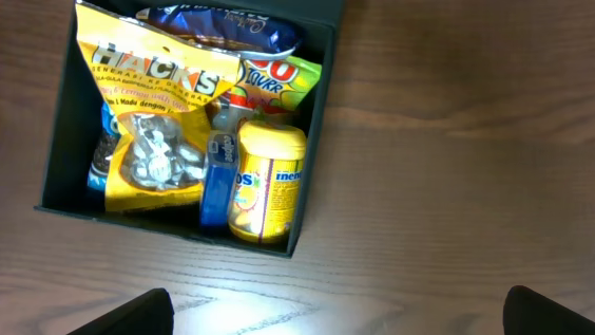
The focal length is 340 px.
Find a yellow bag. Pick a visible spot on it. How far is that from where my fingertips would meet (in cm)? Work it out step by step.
Where the fingertips would meet: pixel (332, 314), depth ≈ 9.5 cm
Yellow bag: pixel (161, 75), depth ≈ 26.3 cm
Ahead = object depth - fingertip depth = 26.3 - 9.5 = 16.8 cm
Right of the fingertips ≈ -13.2 cm
Down from the fingertips ≈ -12.2 cm
Straight-line distance = √(ahead² + right² + down²) = √(16.8² + (-13.2)² + (-12.2)²) = 24.6 cm
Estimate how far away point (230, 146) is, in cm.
25.5
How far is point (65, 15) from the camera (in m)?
0.329
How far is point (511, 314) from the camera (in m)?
0.090
